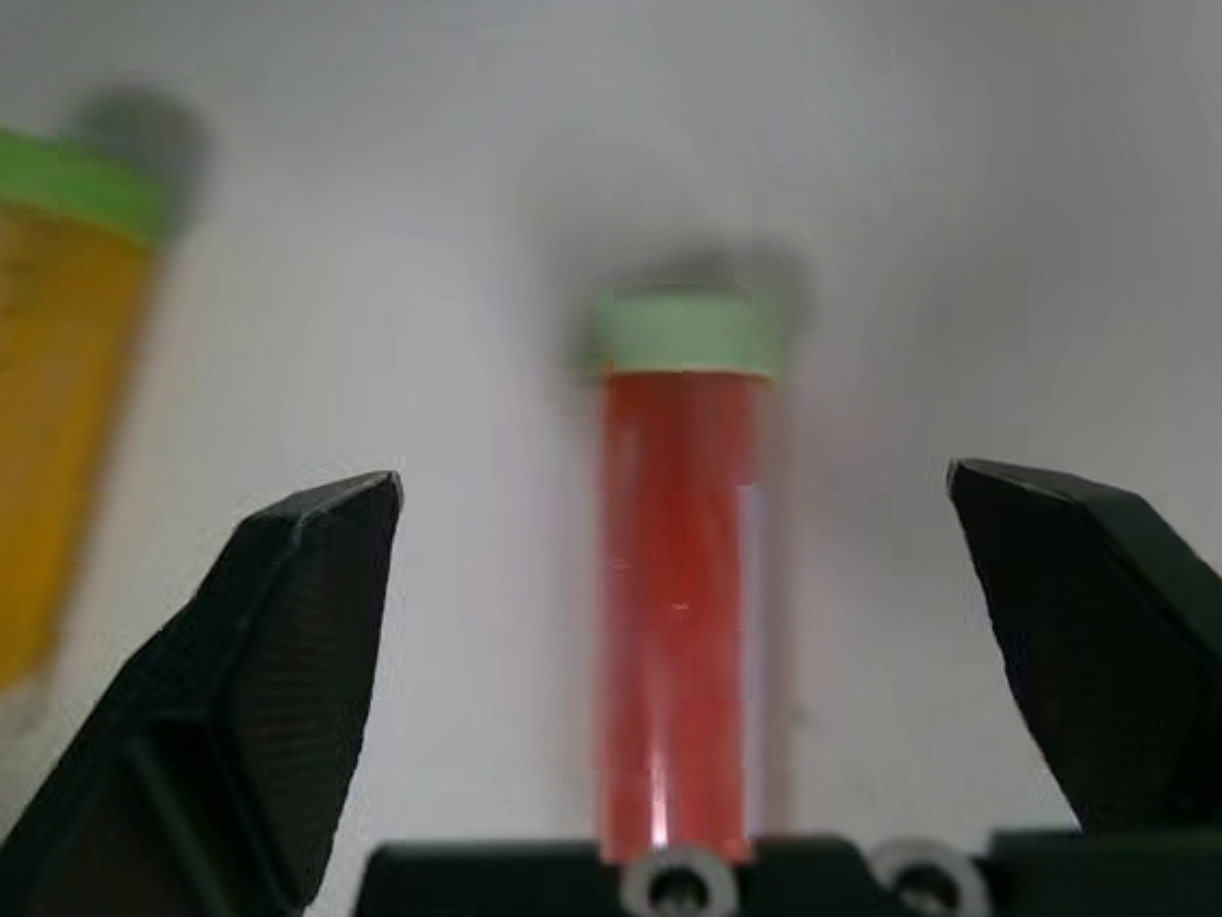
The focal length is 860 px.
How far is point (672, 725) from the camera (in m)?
0.14
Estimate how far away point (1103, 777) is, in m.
0.07
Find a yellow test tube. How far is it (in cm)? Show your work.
Pixel: (66, 224)
Opposite edges: (0, 690), (63, 141)
Apparent size = sqrt((63 - 0)**2 + (690 - 141)**2) = 553 px
Actual size ~ 10.5 cm
Depth = focal length * actual size / apparent size = 860 * 10.5 / 553 = 16.3 cm
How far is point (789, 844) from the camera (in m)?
0.06
